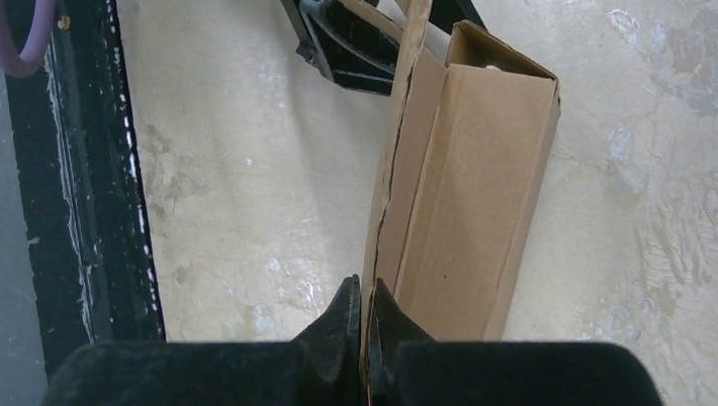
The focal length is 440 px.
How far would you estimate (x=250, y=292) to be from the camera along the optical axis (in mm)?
343

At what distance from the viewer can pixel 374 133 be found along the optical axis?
318 millimetres

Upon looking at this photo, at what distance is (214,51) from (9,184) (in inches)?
8.63

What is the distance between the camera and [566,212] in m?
0.289

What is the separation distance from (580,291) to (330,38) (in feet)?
0.741

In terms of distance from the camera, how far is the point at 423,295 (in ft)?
0.681

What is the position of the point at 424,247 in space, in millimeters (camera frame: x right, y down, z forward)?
(31, 21, 209)

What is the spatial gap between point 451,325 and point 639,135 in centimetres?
18.8

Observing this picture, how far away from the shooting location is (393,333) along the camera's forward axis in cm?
9.2

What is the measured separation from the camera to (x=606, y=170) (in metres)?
0.283

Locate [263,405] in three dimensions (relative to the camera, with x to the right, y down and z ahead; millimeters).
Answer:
(-7, 15, 32)

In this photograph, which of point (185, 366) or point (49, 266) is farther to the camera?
point (49, 266)

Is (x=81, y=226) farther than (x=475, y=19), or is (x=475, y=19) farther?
(x=81, y=226)

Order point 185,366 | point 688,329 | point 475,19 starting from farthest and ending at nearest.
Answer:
point 688,329, point 475,19, point 185,366

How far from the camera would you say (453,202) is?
0.206 metres

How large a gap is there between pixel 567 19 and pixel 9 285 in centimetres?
49.3

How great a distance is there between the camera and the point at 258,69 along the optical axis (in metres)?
0.338

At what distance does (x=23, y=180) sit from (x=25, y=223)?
0.037 m

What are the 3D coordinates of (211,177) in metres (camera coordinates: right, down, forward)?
(-0.116, -0.020, 0.348)

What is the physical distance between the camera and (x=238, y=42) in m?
0.341

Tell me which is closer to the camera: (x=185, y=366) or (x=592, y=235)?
(x=185, y=366)

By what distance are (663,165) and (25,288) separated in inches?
19.84

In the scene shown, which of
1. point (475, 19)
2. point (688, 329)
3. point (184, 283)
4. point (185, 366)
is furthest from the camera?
point (184, 283)
